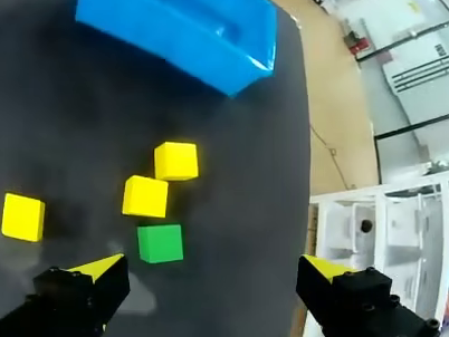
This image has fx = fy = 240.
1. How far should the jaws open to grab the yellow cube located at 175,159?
37 millimetres
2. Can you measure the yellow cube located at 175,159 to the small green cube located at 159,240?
69 millimetres
